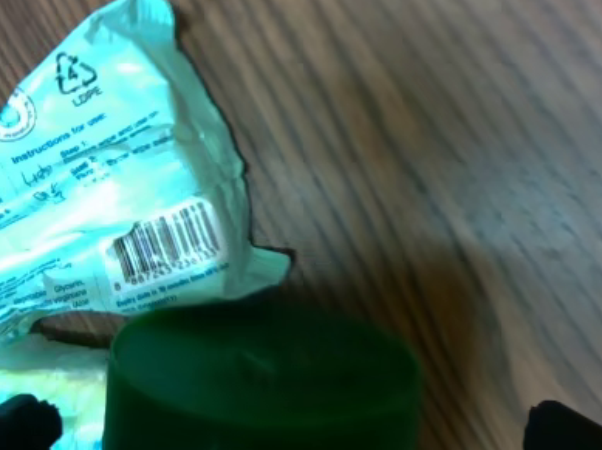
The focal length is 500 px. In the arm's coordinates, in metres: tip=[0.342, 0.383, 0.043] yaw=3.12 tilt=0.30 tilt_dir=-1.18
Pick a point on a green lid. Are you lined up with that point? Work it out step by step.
Green lid: at (263, 390)
Going straight down, the gripper lands at: (297, 424)
Gap right in the picture ≈ -0.007 m
Gap up in the picture ≈ 0.005 m
Picture right, in the arm's axes = (cos(yaw), sin(yaw)) = (cos(3.12), sin(3.12)) = (-1.000, 0.022)
Picture up, in the arm's axes = (-sin(yaw), cos(yaw)) = (-0.022, -1.000)
Move = gap right × picture right + gap up × picture up = -0.007 × (-1.000, 0.022) + 0.005 × (-0.022, -1.000) = (0.007, -0.005) m
New position = tip + move = (0.342, 0.383) + (0.007, -0.005) = (0.349, 0.378) m
Distance to move = √(0.007² + (-0.005)²) = 0.009 m
Lined up (within 0.02 m)? 0.009 < 0.02, so yes
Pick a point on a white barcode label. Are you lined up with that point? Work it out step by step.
White barcode label: at (171, 245)
Going straight down, the gripper lands at: (297, 424)
Gap right in the picture ≈ -0.034 m
Gap up in the picture ≈ 0.029 m
Picture right, in the arm's axes = (cos(yaw), sin(yaw)) = (cos(3.12), sin(3.12)) = (-1.000, 0.022)
Picture up, in the arm's axes = (-sin(yaw), cos(yaw)) = (-0.022, -1.000)
Move = gap right × picture right + gap up × picture up = -0.034 × (-1.000, 0.022) + 0.029 × (-0.022, -1.000) = (0.033, -0.030) m
New position = tip + move = (0.342, 0.383) + (0.033, -0.030) = (0.375, 0.353) m
Distance to move = √(0.033² + (-0.030)²) = 0.045 m
Lined up (within 0.02 m)? 0.045 ≥ 0.02, so no
